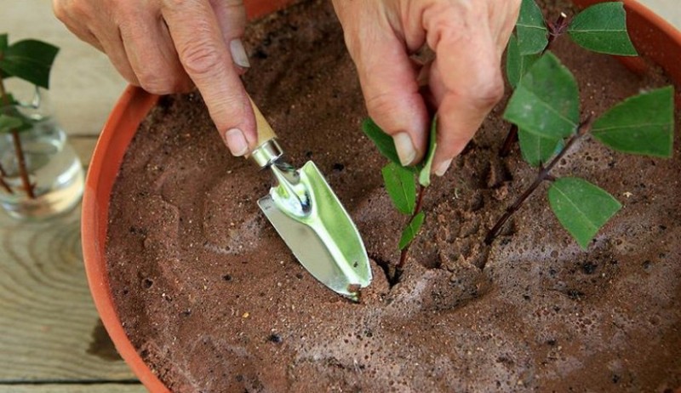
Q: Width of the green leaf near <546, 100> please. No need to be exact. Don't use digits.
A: thirty-five millimetres
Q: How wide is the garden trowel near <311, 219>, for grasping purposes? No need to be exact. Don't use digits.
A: thirty-five millimetres
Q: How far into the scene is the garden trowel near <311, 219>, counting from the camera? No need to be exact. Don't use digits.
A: five hundred eighty-three millimetres
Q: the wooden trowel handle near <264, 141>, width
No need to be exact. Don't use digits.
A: fourteen millimetres
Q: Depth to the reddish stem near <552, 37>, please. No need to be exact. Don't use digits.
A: six hundred two millimetres
